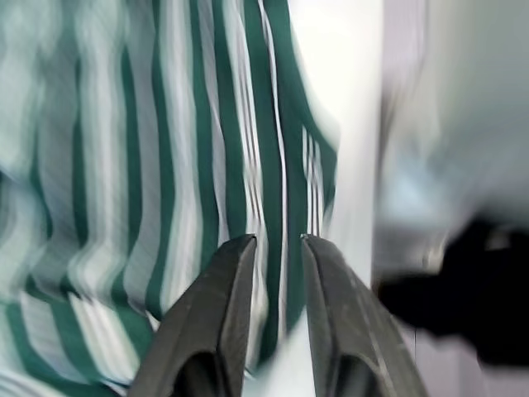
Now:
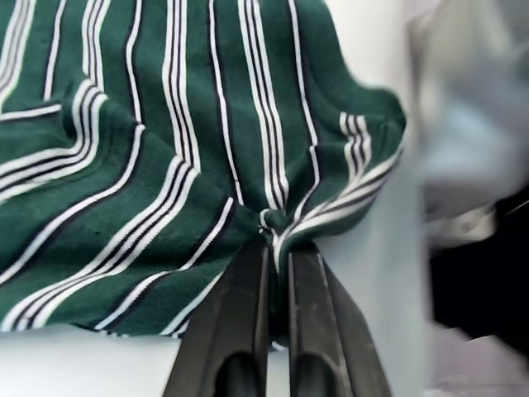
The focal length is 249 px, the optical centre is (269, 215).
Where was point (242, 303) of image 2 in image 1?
on the gripper
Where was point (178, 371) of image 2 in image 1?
on the gripper
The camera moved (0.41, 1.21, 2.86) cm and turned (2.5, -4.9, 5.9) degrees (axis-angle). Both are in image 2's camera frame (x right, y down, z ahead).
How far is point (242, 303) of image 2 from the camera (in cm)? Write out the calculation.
In image 1: it moves with the camera, so can't triangulate
Estimated depth ~ 6.0 cm
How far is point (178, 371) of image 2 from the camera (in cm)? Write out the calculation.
In image 1: it moves with the camera, so can't triangulate
Estimated depth ~ 5.0 cm
